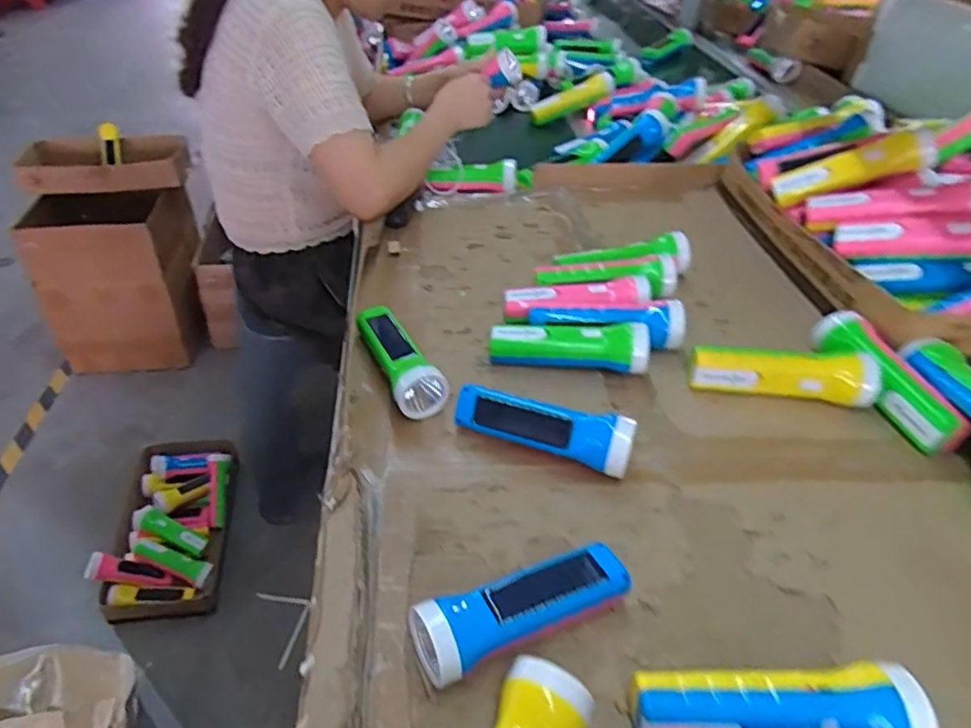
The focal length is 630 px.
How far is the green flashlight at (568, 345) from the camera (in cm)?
68.4
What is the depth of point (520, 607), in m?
0.435
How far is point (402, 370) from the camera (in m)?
0.652
